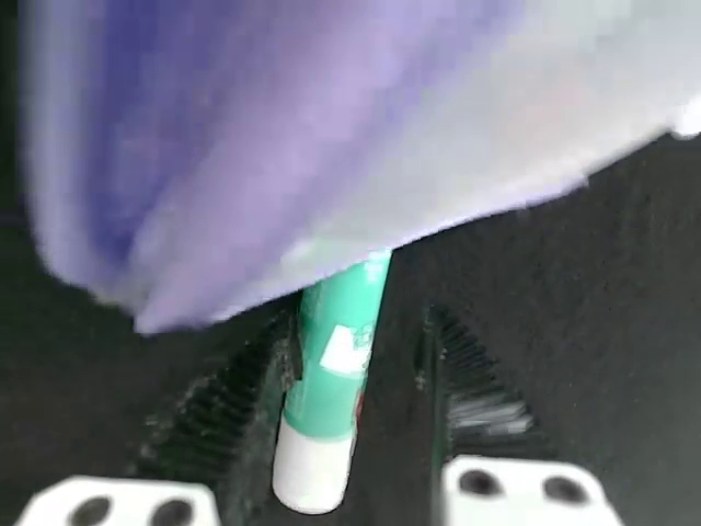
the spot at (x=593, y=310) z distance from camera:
0.187 metres
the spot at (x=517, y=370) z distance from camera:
0.180 metres
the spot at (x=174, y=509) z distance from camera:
0.075 metres
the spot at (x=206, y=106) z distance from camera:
0.113 metres
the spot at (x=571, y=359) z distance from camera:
0.191 metres
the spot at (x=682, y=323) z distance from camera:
0.216 metres
